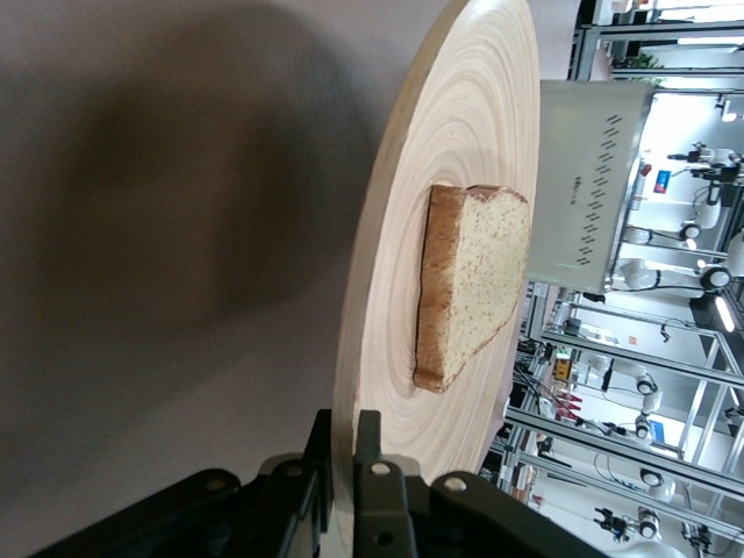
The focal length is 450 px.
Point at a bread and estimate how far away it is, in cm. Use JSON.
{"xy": [477, 243], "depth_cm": 24.3}
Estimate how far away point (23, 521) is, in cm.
15.1
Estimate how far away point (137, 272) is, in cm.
17.0
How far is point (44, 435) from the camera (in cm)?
15.1
